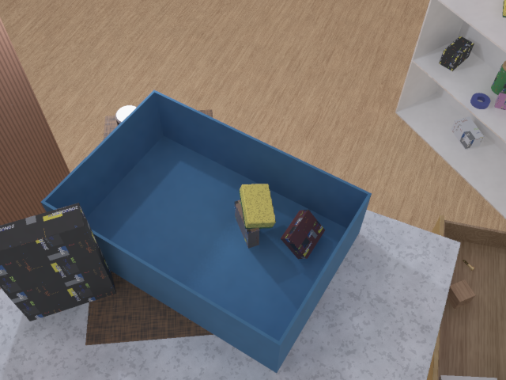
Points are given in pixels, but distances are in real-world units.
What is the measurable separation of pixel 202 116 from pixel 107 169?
0.266 metres

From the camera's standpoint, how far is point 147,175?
1442 millimetres

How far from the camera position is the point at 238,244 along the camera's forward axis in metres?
1.325

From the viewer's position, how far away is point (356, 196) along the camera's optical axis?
4.054 ft

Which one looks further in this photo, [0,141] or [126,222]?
[0,141]

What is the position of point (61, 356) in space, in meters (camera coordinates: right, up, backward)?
(-0.409, -0.355, -1.175)

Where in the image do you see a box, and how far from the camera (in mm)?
(303, 234), 1278 mm

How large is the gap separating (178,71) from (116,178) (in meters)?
1.427

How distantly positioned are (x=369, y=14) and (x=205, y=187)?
1.968m

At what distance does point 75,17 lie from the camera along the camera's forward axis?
2956 millimetres

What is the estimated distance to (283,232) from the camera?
1.345 m

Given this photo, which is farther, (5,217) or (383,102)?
(383,102)

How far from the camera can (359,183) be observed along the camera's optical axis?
233.7 cm

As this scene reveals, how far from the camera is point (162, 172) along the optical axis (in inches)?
57.01

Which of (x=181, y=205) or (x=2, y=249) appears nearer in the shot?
(x=2, y=249)

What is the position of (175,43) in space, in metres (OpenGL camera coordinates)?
(-0.398, 0.752, -2.838)

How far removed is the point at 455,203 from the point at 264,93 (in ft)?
3.291

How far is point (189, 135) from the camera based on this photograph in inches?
56.84
